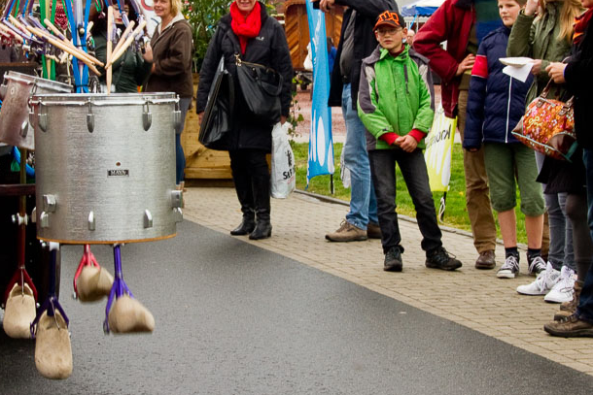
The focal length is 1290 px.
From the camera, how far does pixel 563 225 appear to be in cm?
831

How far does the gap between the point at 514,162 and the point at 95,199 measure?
4783 mm

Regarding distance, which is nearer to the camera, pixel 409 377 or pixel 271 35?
pixel 409 377

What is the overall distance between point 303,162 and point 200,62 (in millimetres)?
3190

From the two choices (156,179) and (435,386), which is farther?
(435,386)

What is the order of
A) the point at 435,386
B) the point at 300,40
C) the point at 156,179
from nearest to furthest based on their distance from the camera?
the point at 156,179 < the point at 435,386 < the point at 300,40

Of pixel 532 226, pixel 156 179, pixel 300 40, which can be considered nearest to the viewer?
pixel 156 179

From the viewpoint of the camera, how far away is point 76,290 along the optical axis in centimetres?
553

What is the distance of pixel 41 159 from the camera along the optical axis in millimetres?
4928

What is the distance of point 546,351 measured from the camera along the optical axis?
6875mm

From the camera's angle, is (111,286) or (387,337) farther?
(387,337)

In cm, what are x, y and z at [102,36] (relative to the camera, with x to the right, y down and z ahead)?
(-203, -169, 1339)

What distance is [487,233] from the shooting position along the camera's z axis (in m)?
9.68

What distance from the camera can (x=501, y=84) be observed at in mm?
8916

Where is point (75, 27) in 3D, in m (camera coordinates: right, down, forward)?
(-0.96, -0.74, 5.55)

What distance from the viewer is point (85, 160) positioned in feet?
15.8

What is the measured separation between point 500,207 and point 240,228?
2.95 meters

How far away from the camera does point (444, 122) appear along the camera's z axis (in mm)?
12711

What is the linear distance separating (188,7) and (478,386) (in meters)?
9.64

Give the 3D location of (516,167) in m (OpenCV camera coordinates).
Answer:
(1.52, -0.21, 9.05)

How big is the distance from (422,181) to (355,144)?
4.57 ft

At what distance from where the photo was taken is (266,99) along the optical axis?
10.8 meters

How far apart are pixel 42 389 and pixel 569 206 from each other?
3.30m
